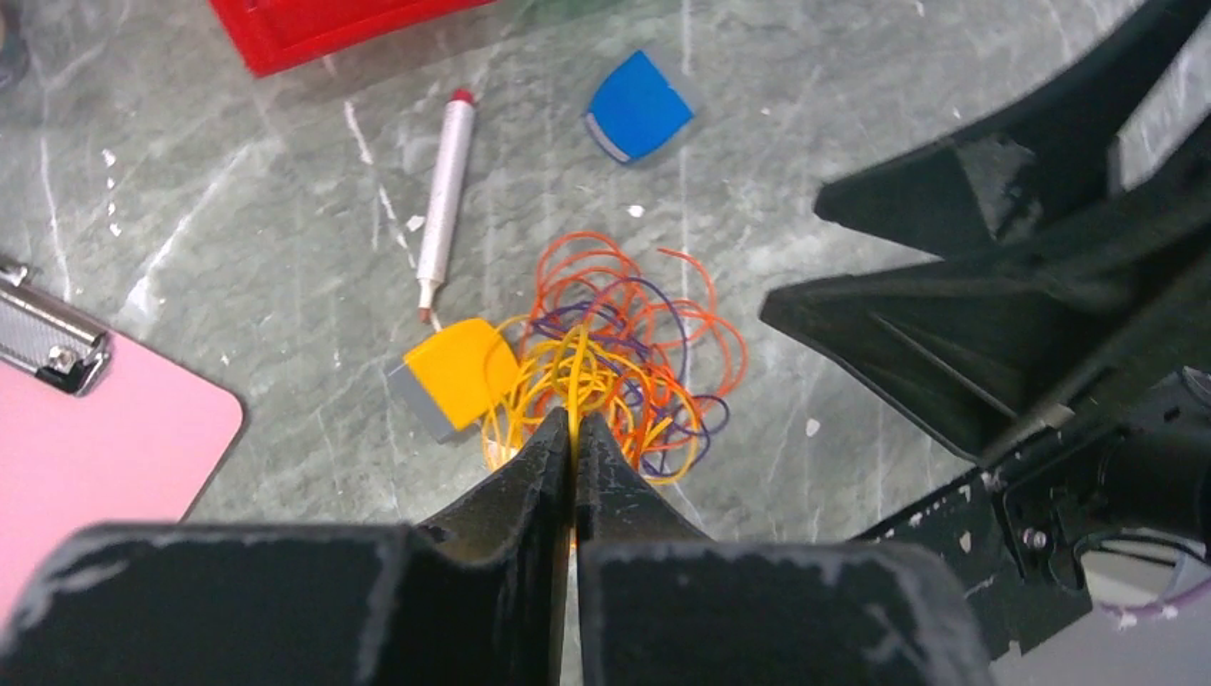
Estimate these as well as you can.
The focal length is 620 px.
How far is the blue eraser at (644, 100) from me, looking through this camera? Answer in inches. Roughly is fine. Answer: 12 inches
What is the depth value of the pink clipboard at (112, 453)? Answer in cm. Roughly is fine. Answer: 26 centimetres
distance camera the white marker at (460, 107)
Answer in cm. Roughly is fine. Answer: 29 centimetres
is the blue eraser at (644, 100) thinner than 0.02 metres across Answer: No
